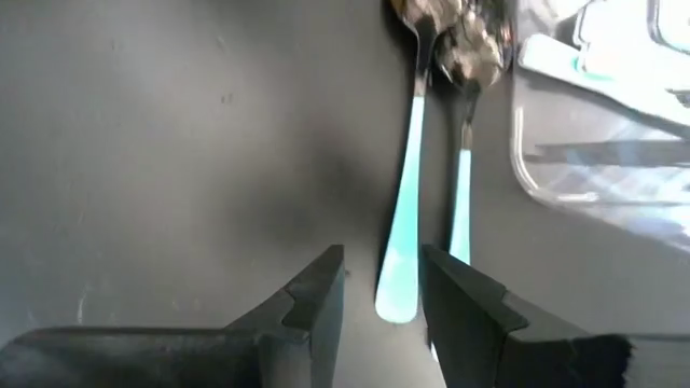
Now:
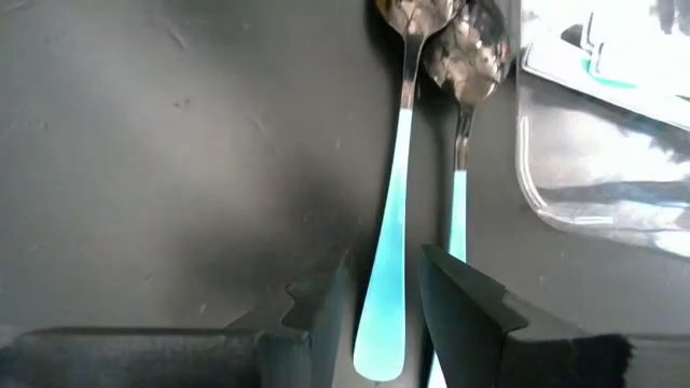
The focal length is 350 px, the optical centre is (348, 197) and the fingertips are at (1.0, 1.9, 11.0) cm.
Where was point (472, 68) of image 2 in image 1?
[478, 56]
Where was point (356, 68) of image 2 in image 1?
[375, 61]
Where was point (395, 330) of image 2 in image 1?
[409, 281]
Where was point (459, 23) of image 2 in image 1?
[467, 13]
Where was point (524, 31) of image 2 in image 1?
[521, 27]
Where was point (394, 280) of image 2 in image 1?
[409, 240]
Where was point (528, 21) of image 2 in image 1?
[526, 18]
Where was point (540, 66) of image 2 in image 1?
[532, 64]
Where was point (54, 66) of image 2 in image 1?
[119, 71]
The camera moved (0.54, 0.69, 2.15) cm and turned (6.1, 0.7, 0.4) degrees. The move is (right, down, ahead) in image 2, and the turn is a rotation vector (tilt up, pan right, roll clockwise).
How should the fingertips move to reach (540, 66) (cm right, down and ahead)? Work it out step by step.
Same point in image 1: (532, 64)
Lens distortion: small
Without the rotation = (532, 64) rotated by (-6.1, -0.7, -0.4) degrees = (520, 105)
Parallax in y = 105 - 66 = 39 px
Pixels from centre = 105 - 197 = -92 px
Depth = (focal length * move down - pixels from centre * move ahead) / parallax = (350 * 0.69 - (-92) * 2.15) / 39 = (241.5 - (-197.8)) / 39 = 439.3 / 39 = 11.3 cm
Right of the camera = (x - centre x) * depth / focal length = (540 - 348) * 11.3 / 350 = 6.2 cm
Down from the camera = (y - centre y) * depth / focal length = (66 - 197) * 11.3 / 350 = -4.2 cm
From the fingertips = (right, down, depth) - fingertips = (6.2, -4.2, 11.3) - (1.0, 1.9, 11.0) = (5.2, -6.1, 0.3) cm
Between the fingers? no
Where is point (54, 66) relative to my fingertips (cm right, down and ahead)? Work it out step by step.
Same point in image 1: (119, 71)
Lens distortion: small
Without the rotation = (119, 71) rotated by (-6.1, -0.7, -0.4) degrees = (119, 112)
Parallax in x = 119 - 54 = 65 px
Pixels from centre = 119 - 348 = -229 px
Depth = (focal length * move right - pixels from centre * move ahead) / parallax = (350 * 0.54 - (-229) * 2.15) / 65 = (189 - (-492.35)) / 65 = 681.35 / 65 = 10.5 cm
Right of the camera = (x - centre x) * depth / focal length = (54 - 348) * 10.5 / 350 = -8.8 cm
Down from the camera = (y - centre y) * depth / focal length = (66 - 197) * 10.5 / 350 = -3.9 cm
From the fingertips = (right, down, depth) - fingertips = (-8.8, -3.9, 10.5) - (1.0, 1.9, 11.0) = (-9.8, -5.8, -0.5) cm
Between the fingers? no
